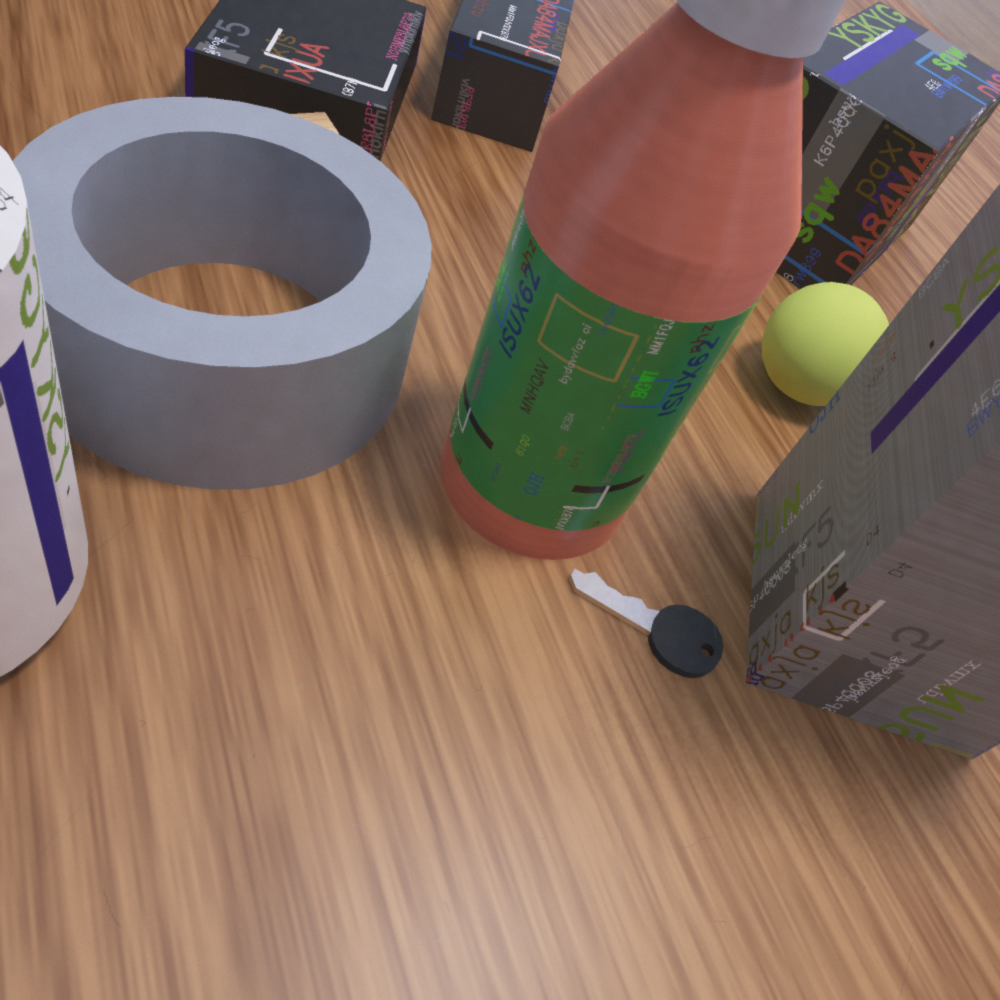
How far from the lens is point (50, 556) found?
7.50 inches

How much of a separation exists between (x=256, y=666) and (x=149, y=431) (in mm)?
65

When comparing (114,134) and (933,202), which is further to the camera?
(933,202)

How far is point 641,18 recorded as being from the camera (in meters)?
0.494

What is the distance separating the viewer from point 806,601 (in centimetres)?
23.3

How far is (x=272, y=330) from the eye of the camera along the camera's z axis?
223mm

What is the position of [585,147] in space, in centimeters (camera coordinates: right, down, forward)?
(1.7, -6.9, 18.0)

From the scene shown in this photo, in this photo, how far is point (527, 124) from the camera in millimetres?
378

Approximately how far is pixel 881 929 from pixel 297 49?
0.341 meters

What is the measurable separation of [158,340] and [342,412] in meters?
0.052

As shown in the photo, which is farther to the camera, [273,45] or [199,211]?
[273,45]

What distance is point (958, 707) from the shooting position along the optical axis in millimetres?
240

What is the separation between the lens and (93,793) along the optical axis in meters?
0.196

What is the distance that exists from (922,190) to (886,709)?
0.727 ft

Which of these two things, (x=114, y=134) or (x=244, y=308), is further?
(x=244, y=308)

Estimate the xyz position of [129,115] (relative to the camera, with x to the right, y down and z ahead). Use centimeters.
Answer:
(-10.5, -10.8, 25.9)

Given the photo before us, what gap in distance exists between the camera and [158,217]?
277 mm
